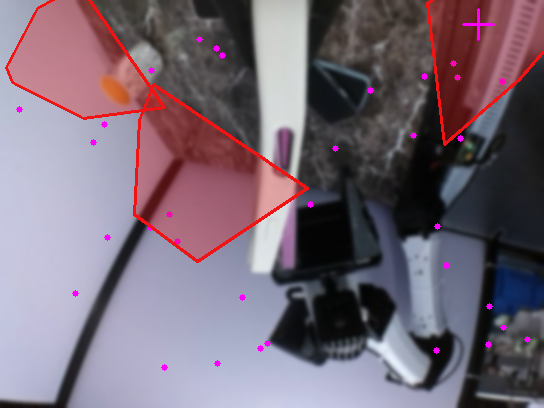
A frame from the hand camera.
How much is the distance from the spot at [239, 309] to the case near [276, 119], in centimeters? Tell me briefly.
About 70.4 centimetres.
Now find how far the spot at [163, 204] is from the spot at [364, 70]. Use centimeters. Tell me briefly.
Estimated: 75.7 centimetres.
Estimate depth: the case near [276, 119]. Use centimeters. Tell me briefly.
7.4 centimetres or so.
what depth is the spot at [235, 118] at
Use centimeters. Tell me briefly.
I'd say 64.0 centimetres.
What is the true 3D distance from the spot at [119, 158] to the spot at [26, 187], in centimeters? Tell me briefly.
~29.6 centimetres
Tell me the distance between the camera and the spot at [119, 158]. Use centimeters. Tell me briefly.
74.8 centimetres or so.
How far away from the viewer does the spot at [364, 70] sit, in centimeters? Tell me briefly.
Approximately 41.3 centimetres.
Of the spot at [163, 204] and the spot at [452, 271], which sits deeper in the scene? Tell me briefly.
Probably the spot at [163, 204].
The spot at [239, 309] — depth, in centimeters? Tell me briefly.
Approximately 70.6 centimetres.
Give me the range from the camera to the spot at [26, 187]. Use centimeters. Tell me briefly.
Roughly 49.4 centimetres.
